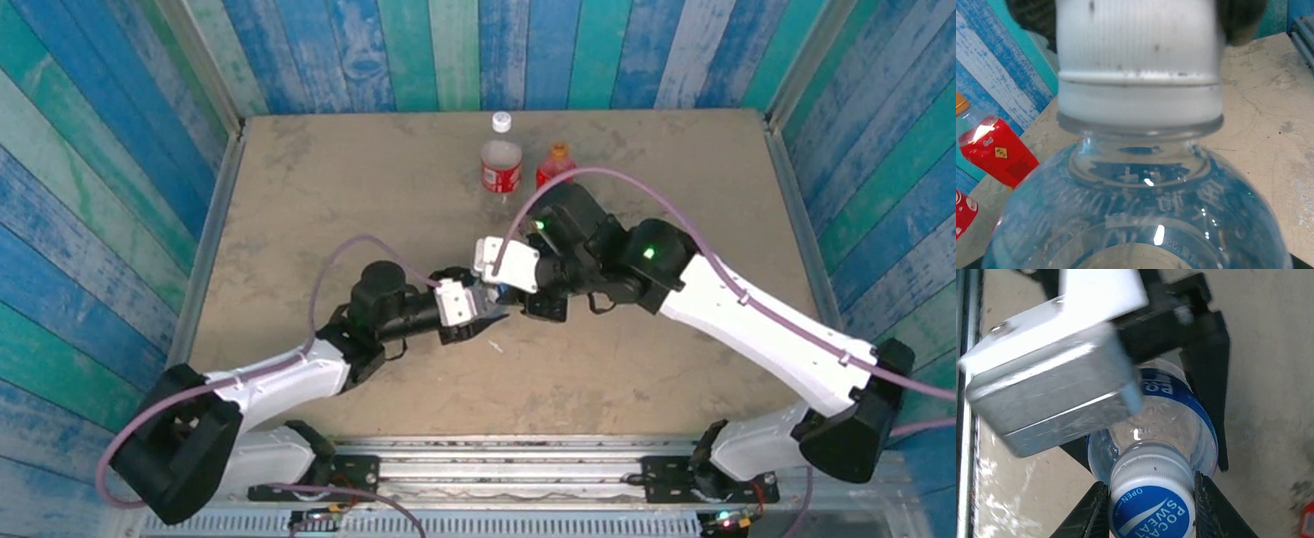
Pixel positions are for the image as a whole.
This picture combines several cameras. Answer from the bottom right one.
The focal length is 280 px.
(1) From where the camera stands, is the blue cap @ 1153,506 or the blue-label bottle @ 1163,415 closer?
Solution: the blue cap
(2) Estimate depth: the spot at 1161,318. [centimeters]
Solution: 7.1cm
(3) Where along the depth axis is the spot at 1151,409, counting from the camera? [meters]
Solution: 0.124m
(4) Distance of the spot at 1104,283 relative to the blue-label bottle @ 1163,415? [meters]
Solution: 0.070m
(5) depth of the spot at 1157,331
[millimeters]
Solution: 73mm
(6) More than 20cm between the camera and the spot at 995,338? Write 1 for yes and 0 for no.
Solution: 0
